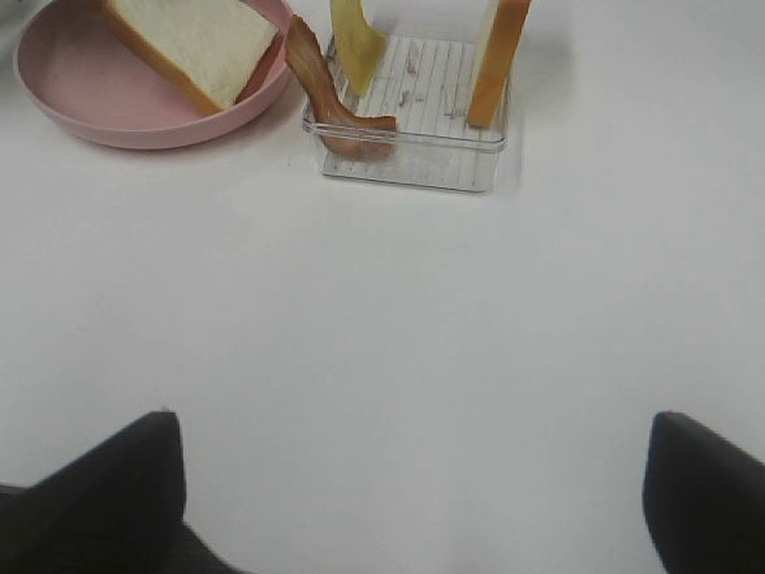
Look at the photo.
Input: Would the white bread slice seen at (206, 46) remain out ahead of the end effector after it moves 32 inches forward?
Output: no
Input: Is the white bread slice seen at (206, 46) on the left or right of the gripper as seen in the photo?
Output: left
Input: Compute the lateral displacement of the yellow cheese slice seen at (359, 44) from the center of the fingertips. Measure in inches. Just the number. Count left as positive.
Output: +1.3
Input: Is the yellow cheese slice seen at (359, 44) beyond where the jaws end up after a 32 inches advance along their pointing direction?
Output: no
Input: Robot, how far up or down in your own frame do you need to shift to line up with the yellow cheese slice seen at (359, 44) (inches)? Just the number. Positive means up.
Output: +2.7
